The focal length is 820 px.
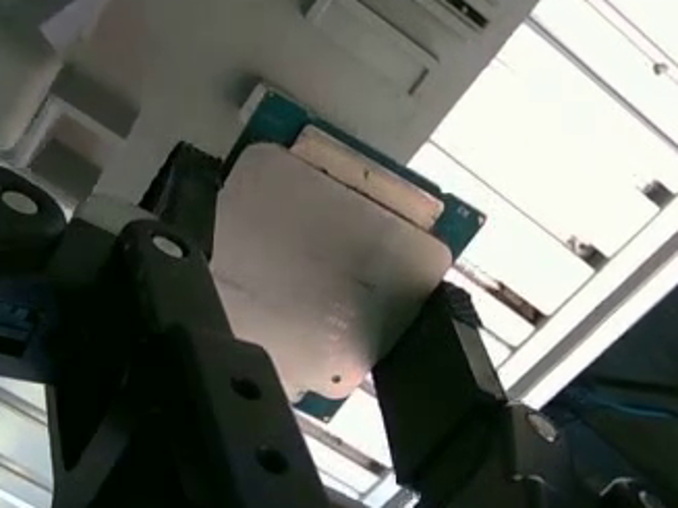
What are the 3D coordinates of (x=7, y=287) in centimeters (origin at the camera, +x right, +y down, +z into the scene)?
(-4.1, 0.4, 9.9)

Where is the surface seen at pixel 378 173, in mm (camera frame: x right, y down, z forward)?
(6, -14, 143)

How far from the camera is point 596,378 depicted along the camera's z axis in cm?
138.2

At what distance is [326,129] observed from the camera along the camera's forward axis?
0.463 feet

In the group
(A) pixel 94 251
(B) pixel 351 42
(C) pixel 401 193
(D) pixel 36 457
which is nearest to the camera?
(A) pixel 94 251

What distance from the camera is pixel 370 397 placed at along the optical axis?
427 mm

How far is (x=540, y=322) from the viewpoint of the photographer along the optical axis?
1.361 ft

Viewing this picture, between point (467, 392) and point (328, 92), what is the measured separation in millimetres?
232

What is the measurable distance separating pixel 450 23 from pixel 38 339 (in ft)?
0.81

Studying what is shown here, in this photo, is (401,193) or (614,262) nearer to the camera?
(401,193)

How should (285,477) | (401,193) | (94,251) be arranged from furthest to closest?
1. (401,193)
2. (94,251)
3. (285,477)

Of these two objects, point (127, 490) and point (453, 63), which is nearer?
point (127, 490)

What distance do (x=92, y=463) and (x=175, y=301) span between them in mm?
22

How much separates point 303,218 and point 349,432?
30.8 cm

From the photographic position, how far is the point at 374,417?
17.01 inches

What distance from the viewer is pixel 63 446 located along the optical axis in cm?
10.0

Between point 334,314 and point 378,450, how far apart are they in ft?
1.00

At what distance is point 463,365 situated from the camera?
137 millimetres

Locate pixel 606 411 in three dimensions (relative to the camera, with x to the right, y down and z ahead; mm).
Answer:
(447, 267, 1415)

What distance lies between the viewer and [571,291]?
40.6 cm

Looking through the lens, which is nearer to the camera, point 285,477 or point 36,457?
point 285,477

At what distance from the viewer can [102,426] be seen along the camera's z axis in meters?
0.10
